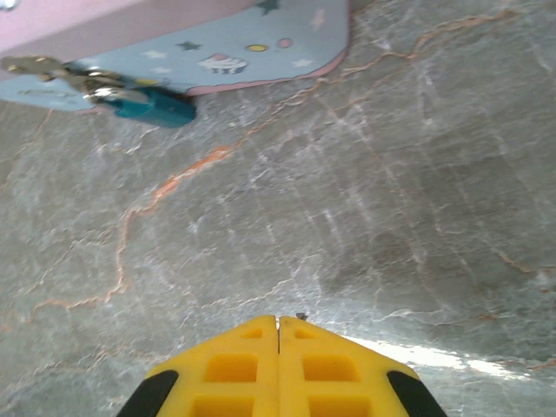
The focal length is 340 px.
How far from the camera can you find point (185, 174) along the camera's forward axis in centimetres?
16.4

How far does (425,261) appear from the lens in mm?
118

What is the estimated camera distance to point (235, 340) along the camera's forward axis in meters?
0.076

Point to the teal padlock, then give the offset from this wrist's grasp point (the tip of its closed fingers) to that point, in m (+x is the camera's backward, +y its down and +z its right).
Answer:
(155, 105), offset (-0.043, -0.076, -0.051)

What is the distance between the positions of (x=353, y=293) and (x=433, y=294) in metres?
0.029

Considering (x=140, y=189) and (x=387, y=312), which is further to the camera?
(x=140, y=189)

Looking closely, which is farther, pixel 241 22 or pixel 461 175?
pixel 461 175

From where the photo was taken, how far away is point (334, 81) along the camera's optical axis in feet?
0.421

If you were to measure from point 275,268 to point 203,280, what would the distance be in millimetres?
40

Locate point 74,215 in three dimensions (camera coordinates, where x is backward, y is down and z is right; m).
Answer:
(-0.206, 0.006, -0.127)

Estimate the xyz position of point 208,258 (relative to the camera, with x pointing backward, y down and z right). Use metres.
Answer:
(-0.161, 0.025, -0.034)

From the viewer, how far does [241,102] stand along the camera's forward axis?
0.147 meters

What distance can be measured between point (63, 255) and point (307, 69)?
0.192 m

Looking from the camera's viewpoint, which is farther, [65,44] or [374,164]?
[374,164]

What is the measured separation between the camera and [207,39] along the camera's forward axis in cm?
9.5

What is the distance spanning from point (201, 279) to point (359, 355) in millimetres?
109

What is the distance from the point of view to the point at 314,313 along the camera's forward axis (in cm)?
13.8

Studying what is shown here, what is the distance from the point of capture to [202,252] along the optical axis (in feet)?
0.532
